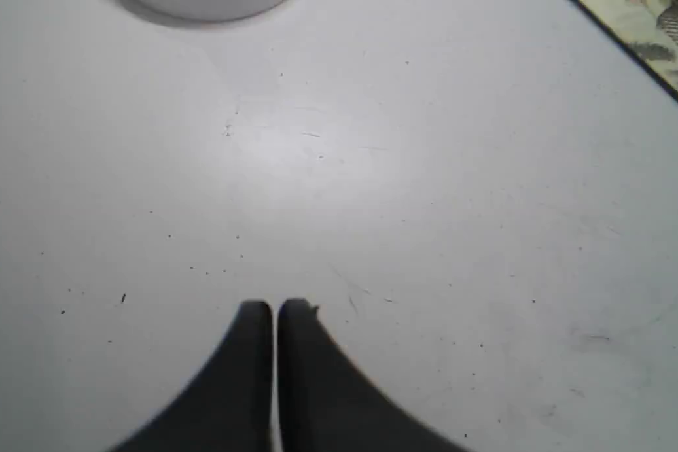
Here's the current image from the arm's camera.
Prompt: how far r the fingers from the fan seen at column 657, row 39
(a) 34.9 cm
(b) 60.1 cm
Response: (a) 34.9 cm

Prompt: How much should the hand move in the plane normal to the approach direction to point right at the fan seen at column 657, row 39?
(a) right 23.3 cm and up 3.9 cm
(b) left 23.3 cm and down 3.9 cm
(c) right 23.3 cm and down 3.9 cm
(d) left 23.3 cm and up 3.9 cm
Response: (a) right 23.3 cm and up 3.9 cm

